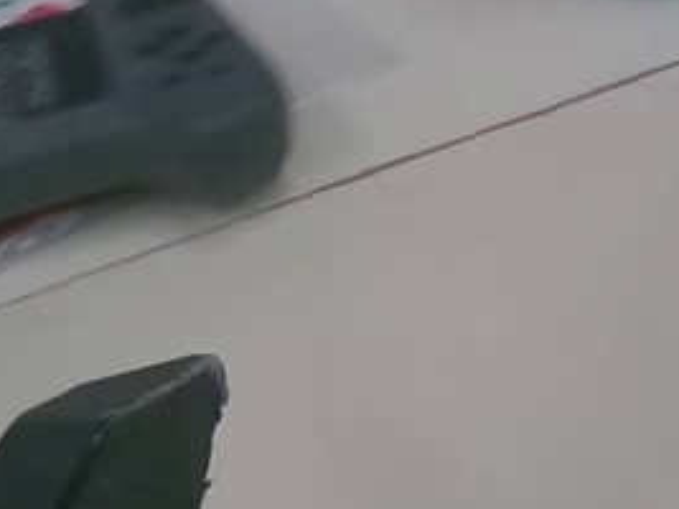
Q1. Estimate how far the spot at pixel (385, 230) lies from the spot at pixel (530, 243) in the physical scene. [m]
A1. 0.04m

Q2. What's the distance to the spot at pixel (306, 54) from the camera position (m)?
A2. 0.37m

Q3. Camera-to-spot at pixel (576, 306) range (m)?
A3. 0.25m

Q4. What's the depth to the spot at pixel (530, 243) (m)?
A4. 0.27m

